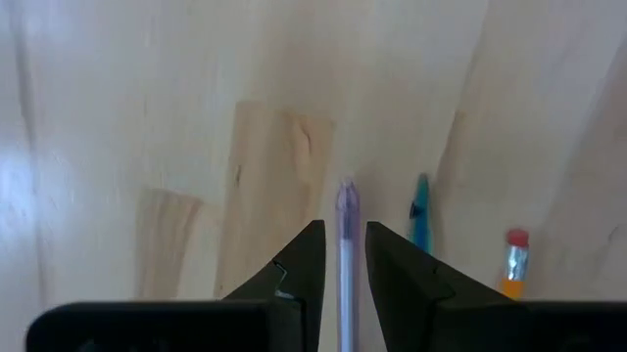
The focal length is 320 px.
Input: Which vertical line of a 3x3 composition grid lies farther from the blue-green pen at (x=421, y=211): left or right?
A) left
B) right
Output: A
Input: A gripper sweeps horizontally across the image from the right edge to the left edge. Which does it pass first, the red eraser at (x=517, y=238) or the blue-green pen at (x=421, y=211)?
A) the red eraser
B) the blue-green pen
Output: A
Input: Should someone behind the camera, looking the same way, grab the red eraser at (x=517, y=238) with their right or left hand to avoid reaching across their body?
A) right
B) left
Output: A
